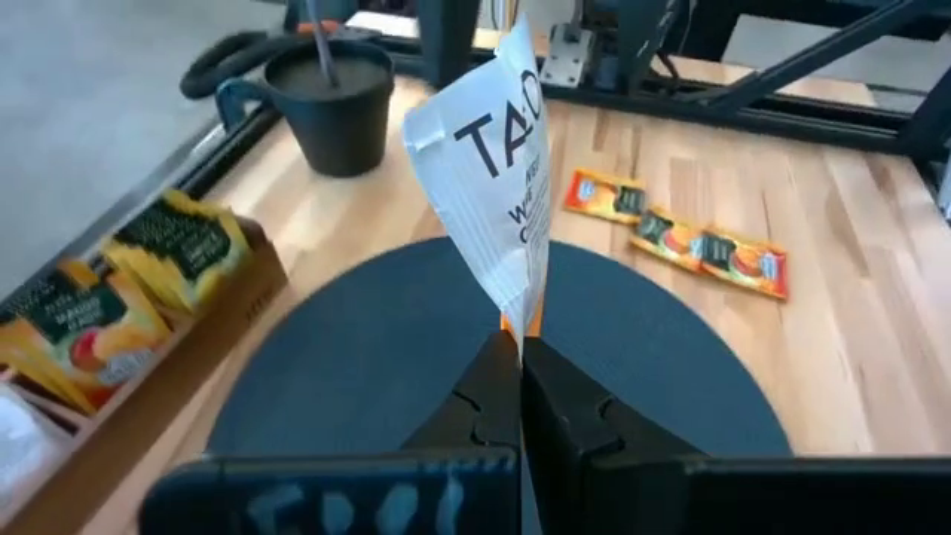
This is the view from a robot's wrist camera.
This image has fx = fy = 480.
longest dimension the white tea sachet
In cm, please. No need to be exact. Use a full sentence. From one end to the other, the white tea sachet is roughly 5 centimeters.
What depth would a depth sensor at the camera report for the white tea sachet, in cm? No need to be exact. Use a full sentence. The scene depth at the white tea sachet is 9 centimeters.
